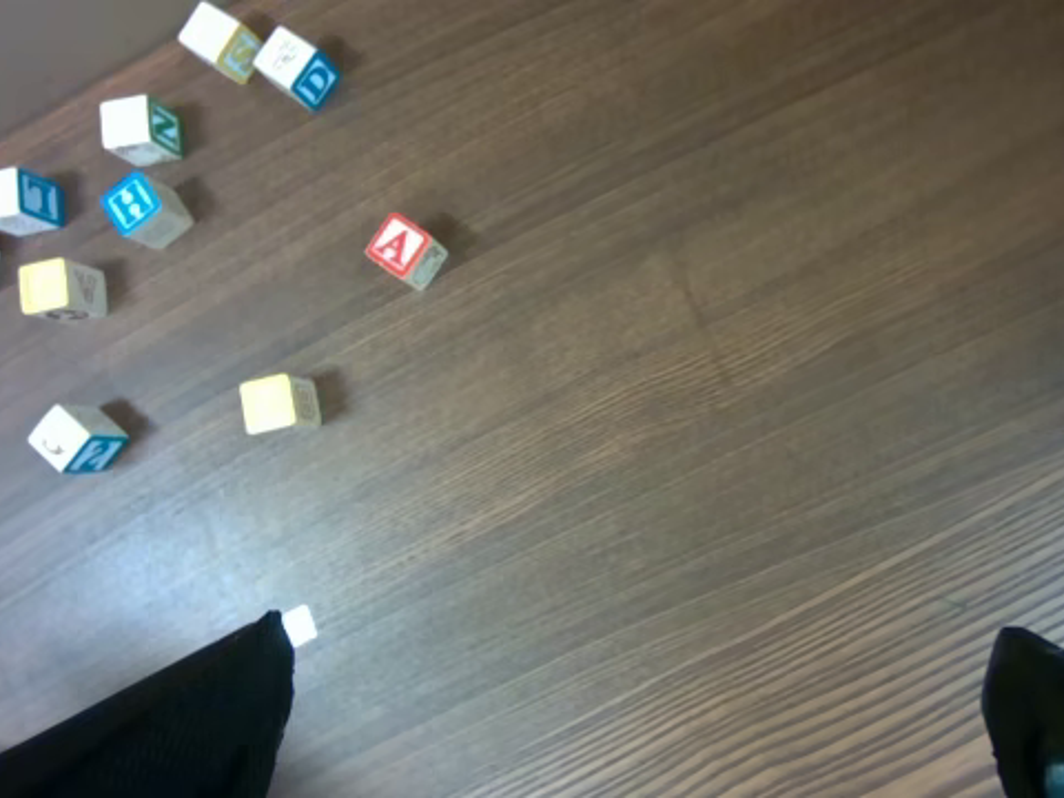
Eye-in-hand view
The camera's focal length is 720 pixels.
### I'd like to know the width of the animal-marked cube located at (145, 209). Give it in cm. No need to be exact.
4 cm, roughly.

### Quick one: depth of the animal-marked cube located at (145, 209)? Give it in cm. No need to be exact.
About 43 cm.

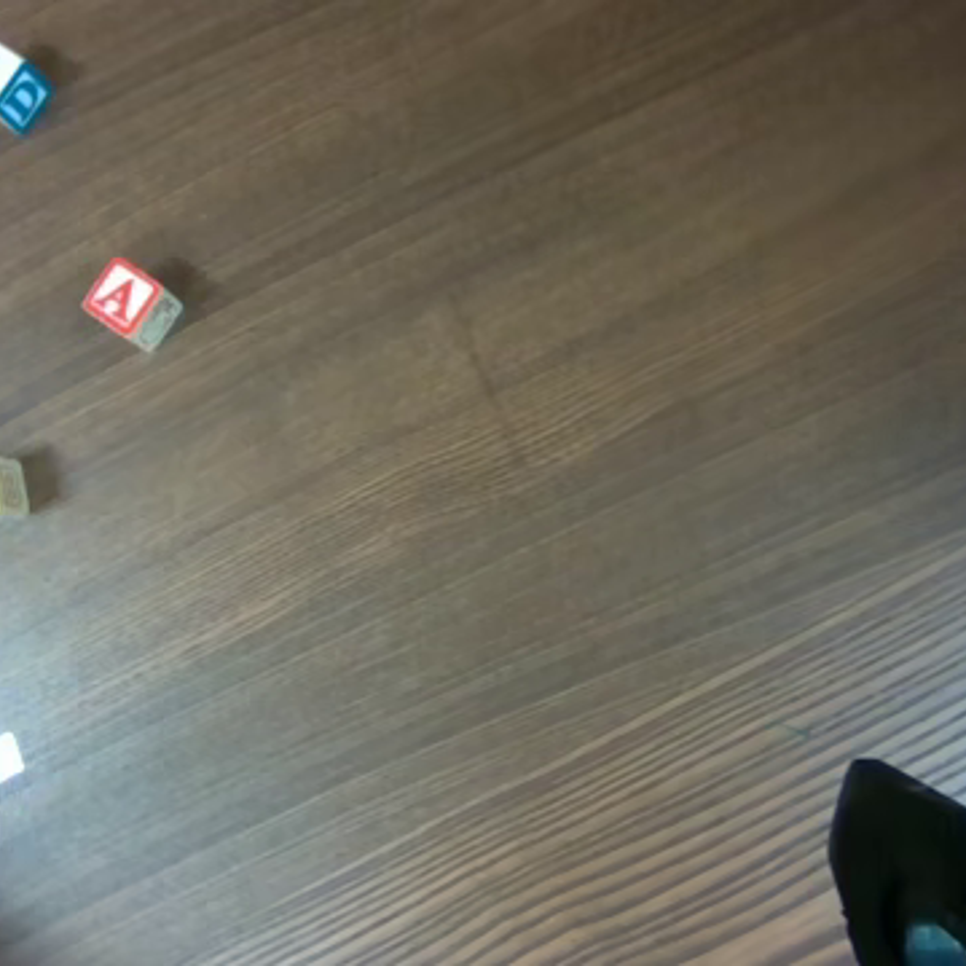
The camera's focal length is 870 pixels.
### Quick one: depth of the animal-marked cube located at (132, 304)? Give it in cm. No need to be exact.
About 41 cm.

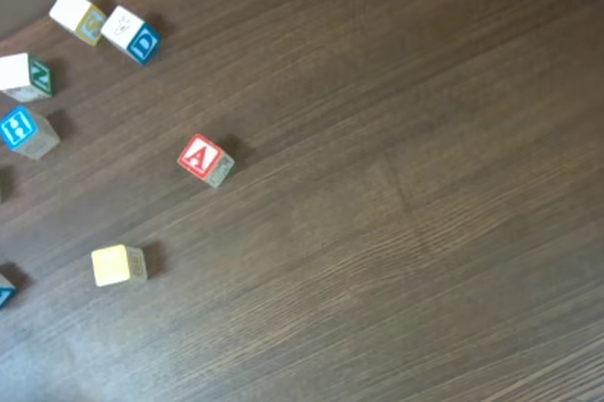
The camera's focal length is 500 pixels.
### Quick one: depth of the animal-marked cube located at (26, 131)? Give it in cm. No need to be exact.
About 43 cm.

